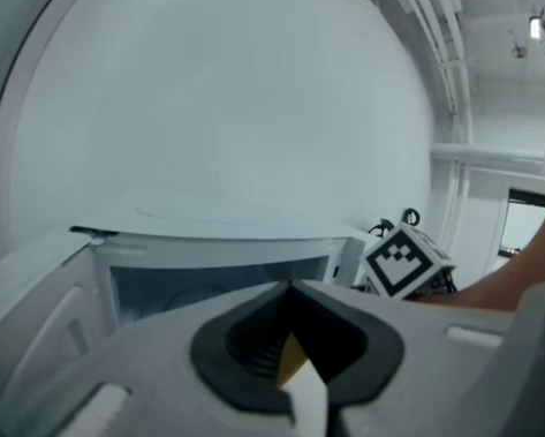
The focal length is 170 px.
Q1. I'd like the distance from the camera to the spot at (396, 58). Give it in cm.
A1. Around 88cm.

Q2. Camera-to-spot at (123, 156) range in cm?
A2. Around 32cm.

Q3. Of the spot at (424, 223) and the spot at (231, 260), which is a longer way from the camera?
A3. The spot at (424, 223).

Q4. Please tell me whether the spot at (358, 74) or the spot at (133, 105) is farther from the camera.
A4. The spot at (358, 74).

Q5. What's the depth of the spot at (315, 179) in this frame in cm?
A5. Around 67cm.

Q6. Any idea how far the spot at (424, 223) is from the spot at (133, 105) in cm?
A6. Around 321cm.

